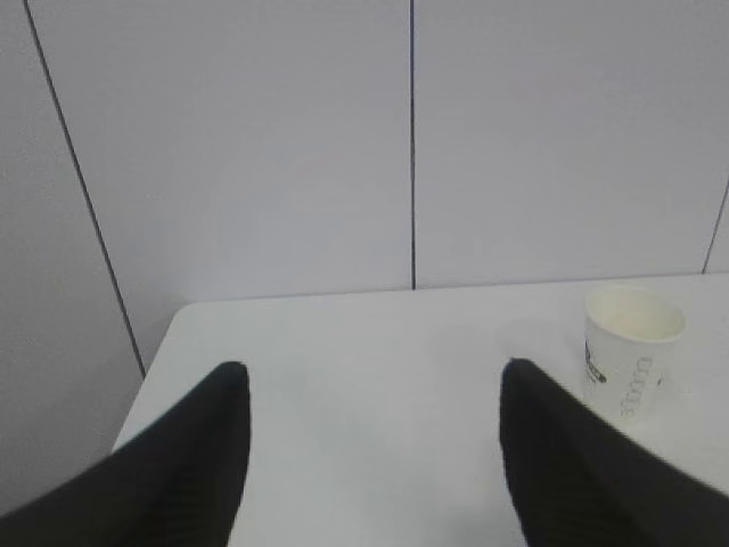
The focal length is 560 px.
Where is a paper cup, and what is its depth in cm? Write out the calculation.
Location: (621, 373)
Edges: (634, 421), (635, 286)
Apparent size = sqrt((635 - 634)^2 + (421 - 286)^2) = 135 px
Real size ≈ 12.9 cm
Distance from the camera = focal length * real size / apparent size = 560 * 12.9 / 135 = 53.5 cm
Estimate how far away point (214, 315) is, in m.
0.743
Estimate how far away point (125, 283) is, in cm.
76.1
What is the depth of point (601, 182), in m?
0.702
